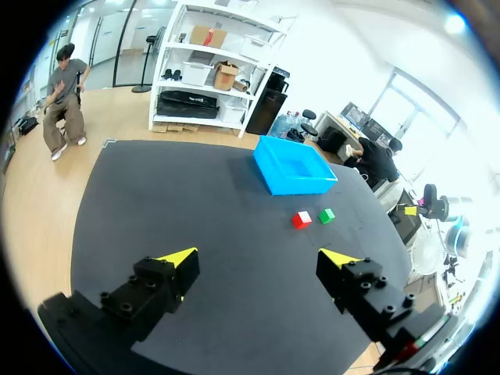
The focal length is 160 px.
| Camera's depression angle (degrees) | 41 |
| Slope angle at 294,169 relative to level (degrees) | 1 |
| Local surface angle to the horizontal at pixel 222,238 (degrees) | 0 |
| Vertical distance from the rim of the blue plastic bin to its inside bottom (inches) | 2.6 |
